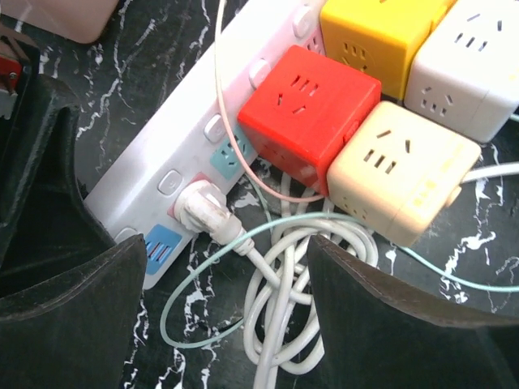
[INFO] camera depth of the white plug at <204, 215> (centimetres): 20.7
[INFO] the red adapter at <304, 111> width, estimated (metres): 0.059
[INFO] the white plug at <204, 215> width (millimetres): 29
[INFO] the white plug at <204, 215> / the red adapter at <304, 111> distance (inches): 3.2
